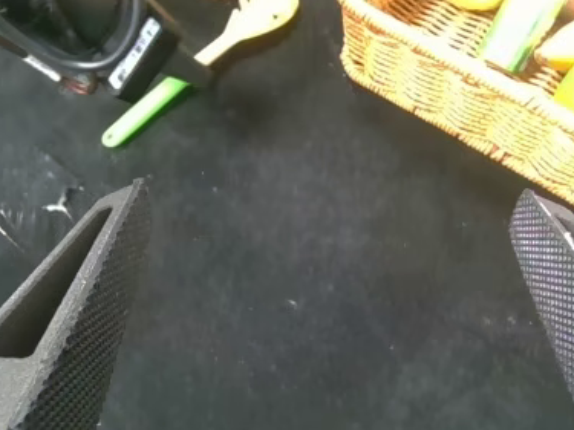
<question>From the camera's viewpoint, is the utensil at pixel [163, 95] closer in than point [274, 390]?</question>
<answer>no</answer>
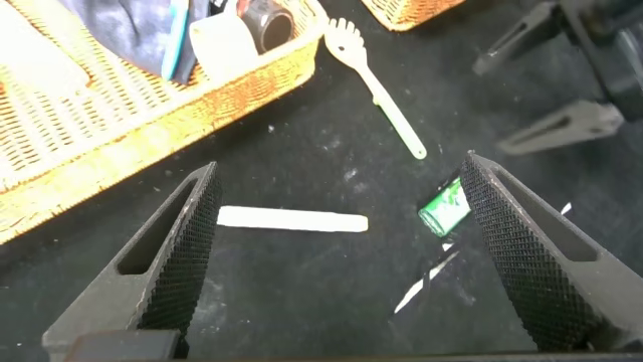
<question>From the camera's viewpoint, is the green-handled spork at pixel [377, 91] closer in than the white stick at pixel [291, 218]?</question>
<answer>no</answer>
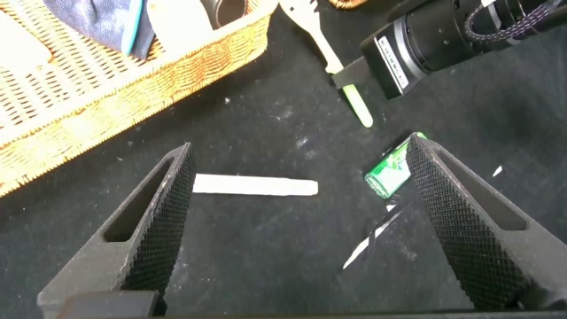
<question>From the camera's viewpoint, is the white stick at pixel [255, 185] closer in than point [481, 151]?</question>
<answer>yes</answer>
